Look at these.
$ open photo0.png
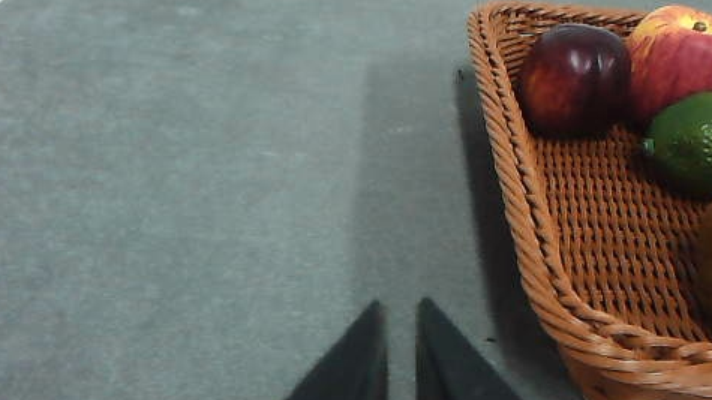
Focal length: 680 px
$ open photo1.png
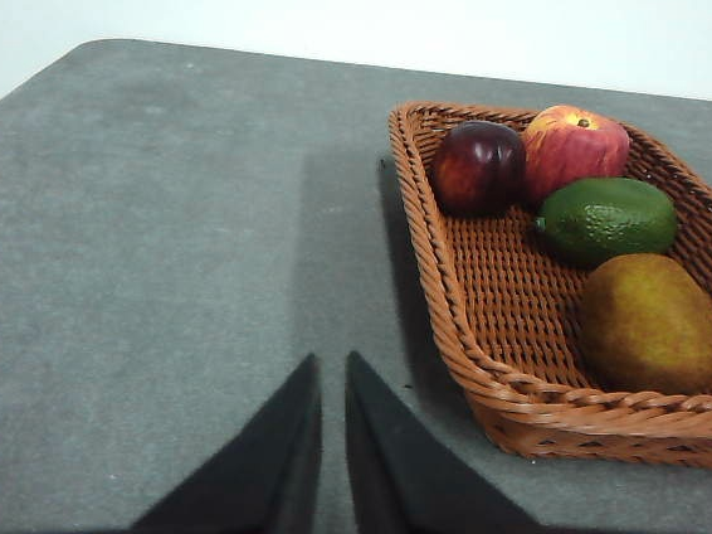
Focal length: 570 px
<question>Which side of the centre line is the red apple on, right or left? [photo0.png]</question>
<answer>right</answer>
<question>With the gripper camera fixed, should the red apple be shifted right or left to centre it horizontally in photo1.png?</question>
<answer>left</answer>
